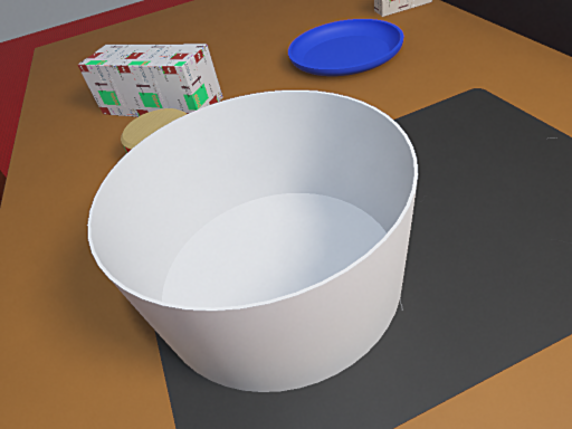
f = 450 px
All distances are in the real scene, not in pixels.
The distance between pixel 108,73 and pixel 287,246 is 38cm.
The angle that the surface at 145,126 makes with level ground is 0 deg.
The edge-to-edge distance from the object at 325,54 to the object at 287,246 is 22cm.
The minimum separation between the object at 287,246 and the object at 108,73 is 19cm.
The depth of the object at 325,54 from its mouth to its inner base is 2cm.
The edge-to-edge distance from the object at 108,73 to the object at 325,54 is 11cm.
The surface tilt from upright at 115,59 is 89 deg.
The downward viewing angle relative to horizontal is 42 deg.
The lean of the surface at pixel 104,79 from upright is 0 deg.
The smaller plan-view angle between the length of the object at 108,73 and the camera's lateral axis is 22 deg.
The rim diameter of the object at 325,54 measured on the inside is 16cm.
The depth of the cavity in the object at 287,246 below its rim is 11cm.
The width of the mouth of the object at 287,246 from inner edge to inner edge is 22cm.
